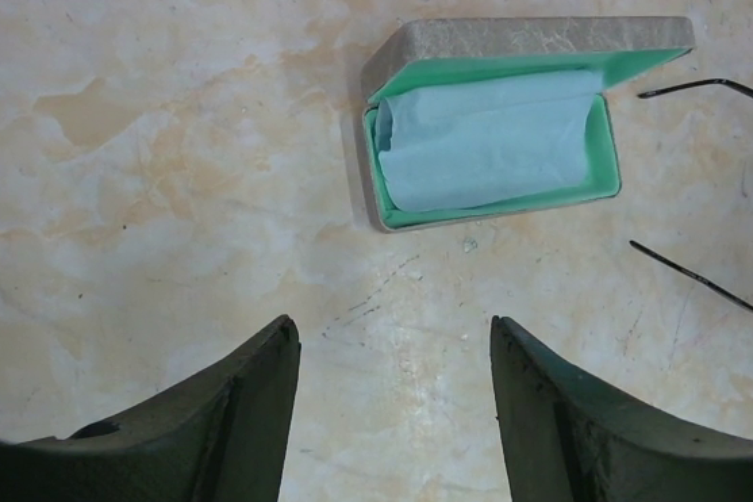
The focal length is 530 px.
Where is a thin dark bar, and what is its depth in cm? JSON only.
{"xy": [744, 89], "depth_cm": 38.7}
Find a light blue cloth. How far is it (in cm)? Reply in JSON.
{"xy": [476, 144], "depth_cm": 29.9}
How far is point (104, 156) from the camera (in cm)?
23.9
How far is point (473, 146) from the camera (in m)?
0.299
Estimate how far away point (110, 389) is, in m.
0.236
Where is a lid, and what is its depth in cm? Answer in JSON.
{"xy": [431, 52], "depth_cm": 20.7}
